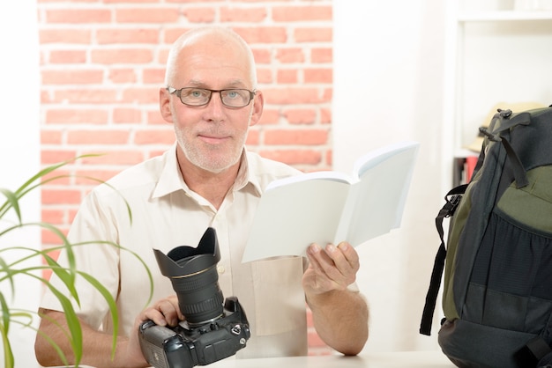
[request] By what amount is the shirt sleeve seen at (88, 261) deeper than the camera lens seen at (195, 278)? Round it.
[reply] 0.4 m
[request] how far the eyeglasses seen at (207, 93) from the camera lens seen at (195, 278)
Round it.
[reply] 0.5 m
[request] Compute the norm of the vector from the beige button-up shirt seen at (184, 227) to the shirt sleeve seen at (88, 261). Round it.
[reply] 0.2 m
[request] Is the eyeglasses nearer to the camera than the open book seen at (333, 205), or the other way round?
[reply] the open book
